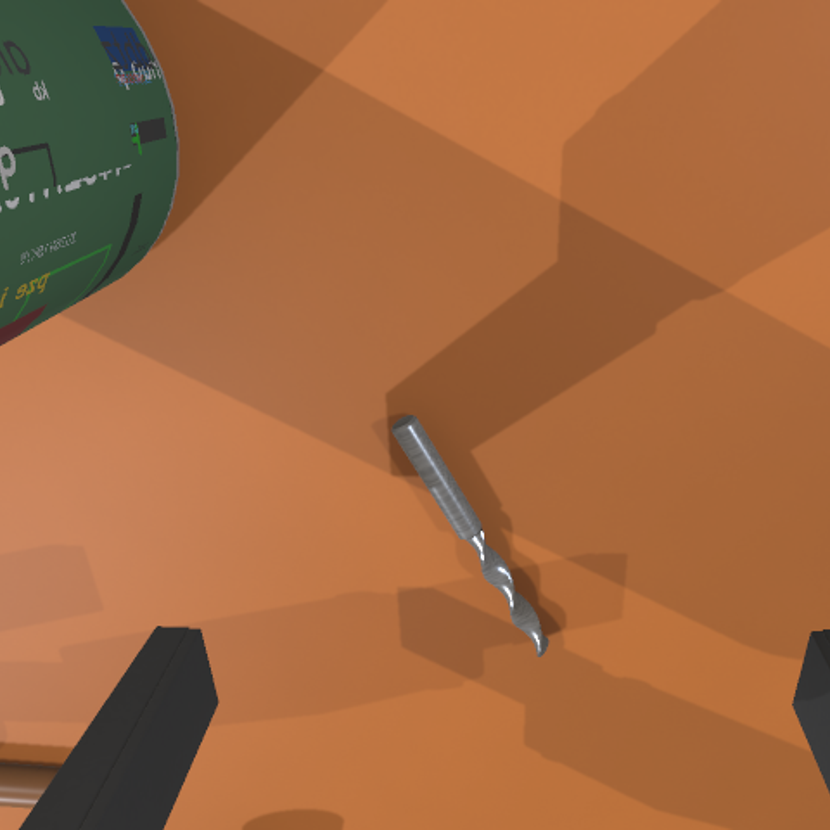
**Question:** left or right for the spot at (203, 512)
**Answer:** left

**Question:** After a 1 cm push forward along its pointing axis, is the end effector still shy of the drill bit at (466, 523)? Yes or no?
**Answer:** yes

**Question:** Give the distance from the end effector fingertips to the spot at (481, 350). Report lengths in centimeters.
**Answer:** 5.0 cm

